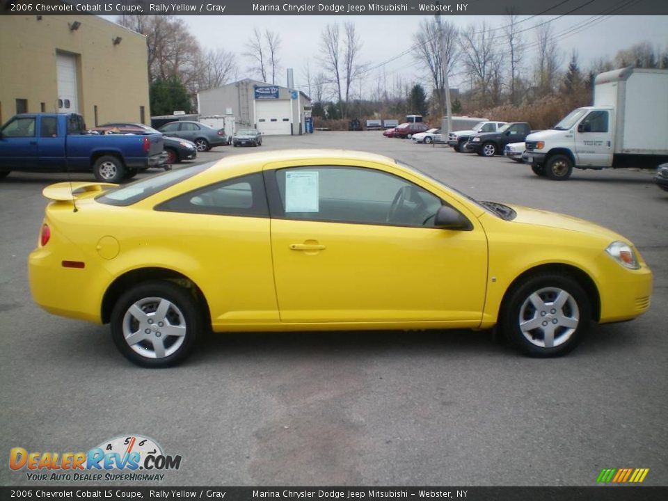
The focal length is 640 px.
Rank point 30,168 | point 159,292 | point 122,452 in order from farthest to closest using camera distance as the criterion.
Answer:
point 30,168
point 159,292
point 122,452

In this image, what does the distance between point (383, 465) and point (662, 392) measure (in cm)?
215

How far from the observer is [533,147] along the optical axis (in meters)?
19.9

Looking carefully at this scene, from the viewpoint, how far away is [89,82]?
30062 millimetres

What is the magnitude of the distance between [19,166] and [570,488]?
16767 mm

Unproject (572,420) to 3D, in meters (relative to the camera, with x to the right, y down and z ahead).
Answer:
(1.46, 1.04, 3.90)

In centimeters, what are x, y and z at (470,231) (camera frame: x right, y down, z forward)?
(101, -14, 473)

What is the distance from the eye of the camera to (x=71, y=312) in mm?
4695

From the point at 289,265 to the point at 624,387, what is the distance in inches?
97.5

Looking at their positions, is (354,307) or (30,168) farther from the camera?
(30,168)

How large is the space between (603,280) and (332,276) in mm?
2066

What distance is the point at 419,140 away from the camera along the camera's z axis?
55875mm

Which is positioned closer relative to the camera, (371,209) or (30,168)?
(371,209)

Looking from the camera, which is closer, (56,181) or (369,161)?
(369,161)

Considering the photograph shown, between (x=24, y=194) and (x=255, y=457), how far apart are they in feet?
44.6

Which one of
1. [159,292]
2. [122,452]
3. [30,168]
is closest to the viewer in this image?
[122,452]

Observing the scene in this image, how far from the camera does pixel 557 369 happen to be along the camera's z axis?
4.70 m

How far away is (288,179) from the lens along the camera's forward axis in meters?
4.80

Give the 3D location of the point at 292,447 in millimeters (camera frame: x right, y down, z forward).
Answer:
(-234, 1116, 3613)

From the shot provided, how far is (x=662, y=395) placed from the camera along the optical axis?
4.26 m

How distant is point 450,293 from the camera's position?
186 inches

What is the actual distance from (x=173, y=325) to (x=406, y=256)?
1.77 metres

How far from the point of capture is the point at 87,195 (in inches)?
208
